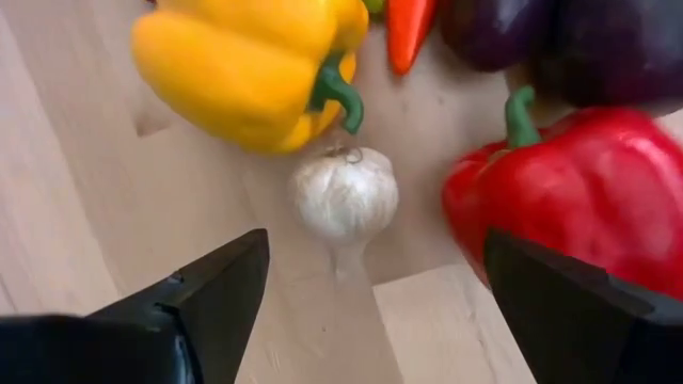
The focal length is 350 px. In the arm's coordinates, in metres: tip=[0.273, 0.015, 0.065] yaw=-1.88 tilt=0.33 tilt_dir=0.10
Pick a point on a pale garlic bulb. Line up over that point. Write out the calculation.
Pale garlic bulb: pixel (343, 182)
Spot straight below the gripper: (380, 231)
Gap right in the image ≈ -0.015 m
Gap up in the image ≈ 0.020 m
Image right, in the arm's axes = (cos(yaw), sin(yaw)) = (cos(-1.88), sin(-1.88)) = (-0.304, -0.953)
Image up, in the arm's axes = (-sin(yaw), cos(yaw)) = (0.953, -0.304)
Move = gap right × image right + gap up × image up = -0.015 × (-0.304, -0.953) + 0.020 × (0.953, -0.304) = (0.024, 0.008) m
Target = tip + move = (0.273, 0.015) + (0.024, 0.008) = (0.297, 0.023) m
Distance to move = √(0.024² + 0.008²) = 0.025 m
Lined up already (within 0.02 m)? 0.025 ≥ 0.02, so no
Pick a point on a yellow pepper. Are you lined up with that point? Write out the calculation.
Yellow pepper: pixel (245, 62)
Spot straight below the gripper: (380, 231)
Gap right in the image ≈ -0.044 m
Gap up in the image ≈ 0.062 m
Image right, in the arm's axes = (cos(yaw), sin(yaw)) = (cos(-1.88), sin(-1.88)) = (-0.304, -0.953)
Image up, in the arm's axes = (-sin(yaw), cos(yaw)) = (0.953, -0.304)
Move = gap right × image right + gap up × image up = -0.044 × (-0.304, -0.953) + 0.062 × (0.953, -0.304) = (0.072, 0.023) m
Target = tip + move = (0.273, 0.015) + (0.072, 0.023) = (0.345, 0.038) m
Distance to move = √(0.072² + 0.023²) = 0.076 m
Lined up (within 0.02 m)? 0.076 ≥ 0.02, so no
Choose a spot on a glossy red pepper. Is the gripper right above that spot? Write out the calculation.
Glossy red pepper: pixel (577, 188)
Spot straight below the gripper: (380, 231)
Gap right in the image ≈ 0.064 m
Gap up in the image ≈ 0.020 m
Image right, in the arm's axes = (cos(yaw), sin(yaw)) = (cos(-1.88), sin(-1.88)) = (-0.304, -0.953)
Image up, in the arm's axes = (-sin(yaw), cos(yaw)) = (0.953, -0.304)
Move = gap right × image right + gap up × image up = 0.064 × (-0.304, -0.953) + 0.020 × (0.953, -0.304) = (0.000, -0.067) m
Target = tip + move = (0.273, 0.015) + (0.000, -0.067) = (0.273, -0.052) m
Distance to move = √(0.000² + (-0.067)²) = 0.067 m
Lined up (within 0.02 m)? 0.067 ≥ 0.02, so no
